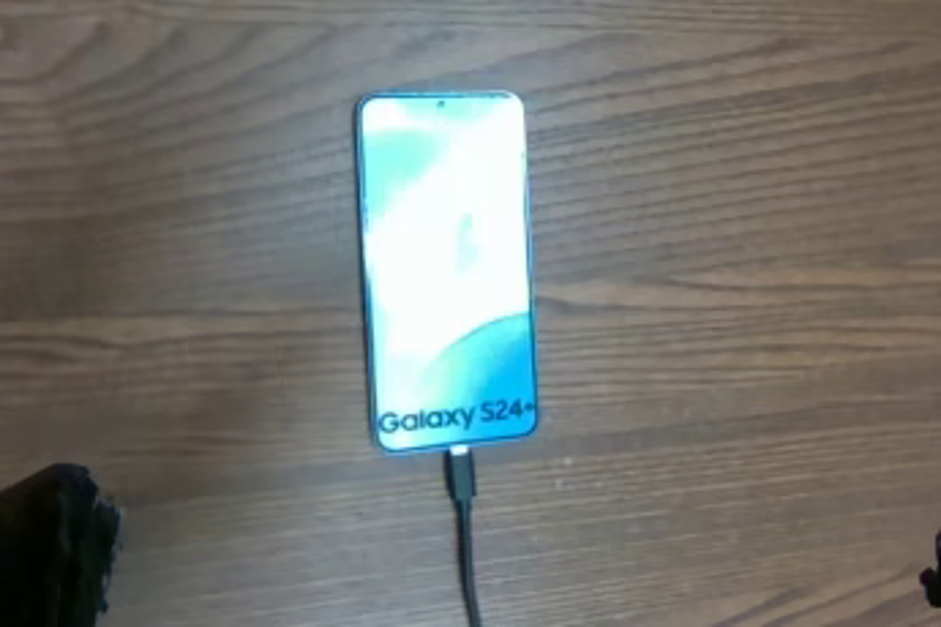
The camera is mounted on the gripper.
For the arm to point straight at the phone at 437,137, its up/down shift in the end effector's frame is 77mm down.
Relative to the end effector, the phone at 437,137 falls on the left.
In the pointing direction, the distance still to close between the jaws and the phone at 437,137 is 300mm.
